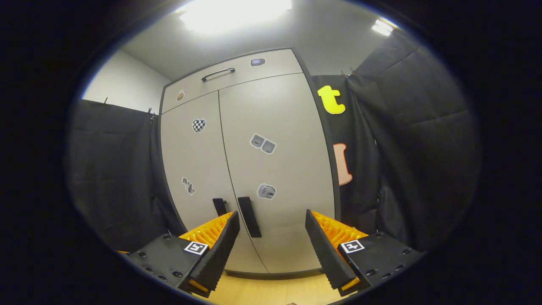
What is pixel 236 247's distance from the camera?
1.102 feet

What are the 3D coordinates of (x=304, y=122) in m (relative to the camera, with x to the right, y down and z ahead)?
(0.079, -0.090, 0.309)

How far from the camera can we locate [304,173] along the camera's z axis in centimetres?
30.9

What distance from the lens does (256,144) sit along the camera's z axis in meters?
0.319

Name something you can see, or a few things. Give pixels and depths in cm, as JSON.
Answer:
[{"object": "shoe cabinet", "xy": [271, 178], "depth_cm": 31.6}]

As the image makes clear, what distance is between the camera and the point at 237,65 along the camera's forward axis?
32.6cm

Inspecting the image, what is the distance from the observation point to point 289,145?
312 millimetres

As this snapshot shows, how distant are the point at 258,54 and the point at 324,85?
0.786 m

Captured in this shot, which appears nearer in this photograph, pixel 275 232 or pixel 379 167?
pixel 275 232

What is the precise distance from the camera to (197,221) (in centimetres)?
33.8

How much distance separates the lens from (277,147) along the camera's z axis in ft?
1.032

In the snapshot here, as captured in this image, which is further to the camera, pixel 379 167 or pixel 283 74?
pixel 379 167

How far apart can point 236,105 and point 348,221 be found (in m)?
1.102

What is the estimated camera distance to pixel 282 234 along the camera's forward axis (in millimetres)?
314

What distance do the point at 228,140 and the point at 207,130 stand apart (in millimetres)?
73

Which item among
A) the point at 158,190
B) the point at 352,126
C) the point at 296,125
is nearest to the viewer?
the point at 296,125

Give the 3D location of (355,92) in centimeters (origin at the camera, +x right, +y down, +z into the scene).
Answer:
(66.8, -57.0, 82.2)

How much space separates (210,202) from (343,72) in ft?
4.760
